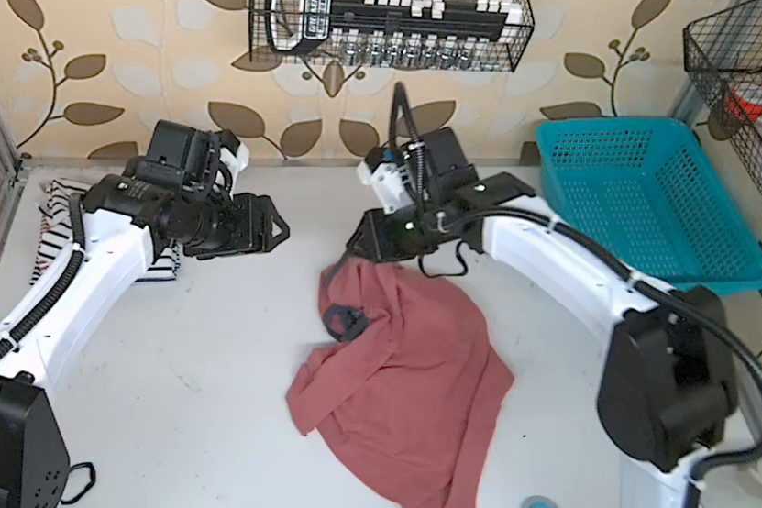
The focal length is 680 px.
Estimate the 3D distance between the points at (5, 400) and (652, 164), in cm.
112.6
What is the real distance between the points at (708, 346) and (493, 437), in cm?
41.9
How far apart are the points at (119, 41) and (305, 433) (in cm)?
66.0
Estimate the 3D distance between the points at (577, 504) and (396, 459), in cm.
22.8
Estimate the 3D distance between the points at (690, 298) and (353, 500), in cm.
50.6
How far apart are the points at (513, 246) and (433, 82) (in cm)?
56.0
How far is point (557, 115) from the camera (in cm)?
117.7
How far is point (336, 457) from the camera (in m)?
0.889
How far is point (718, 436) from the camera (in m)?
0.559
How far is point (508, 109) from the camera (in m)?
1.177
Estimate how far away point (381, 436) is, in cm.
90.5
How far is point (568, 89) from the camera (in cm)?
113.4
